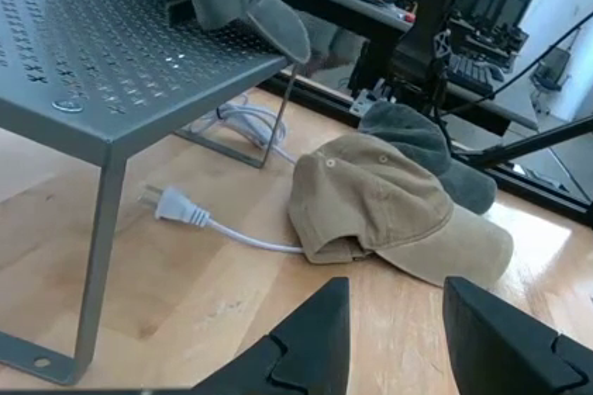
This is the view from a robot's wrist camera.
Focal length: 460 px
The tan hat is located 27.3 centimetres from the end effector's fingertips.
